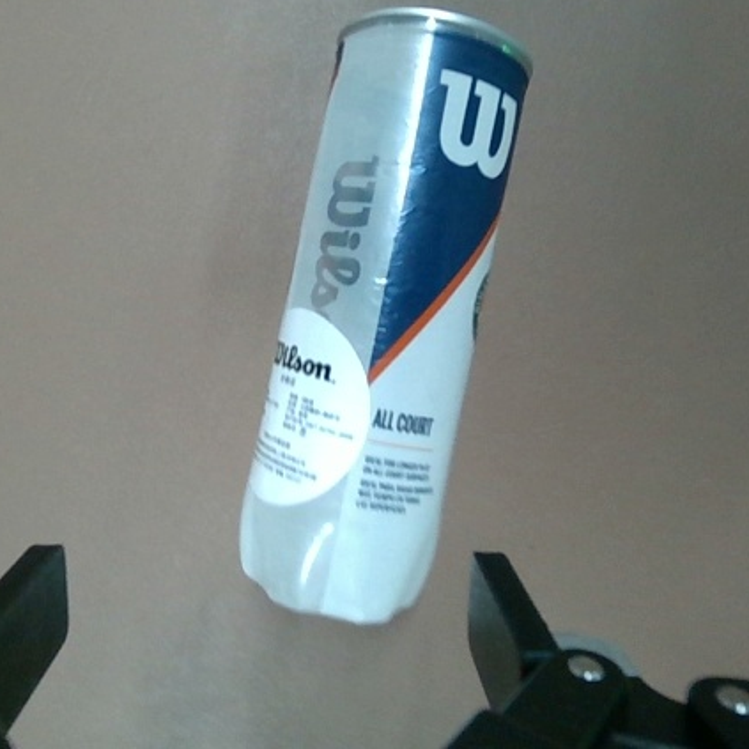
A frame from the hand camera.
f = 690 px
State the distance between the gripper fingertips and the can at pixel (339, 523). The can at pixel (339, 523) is 71mm away.
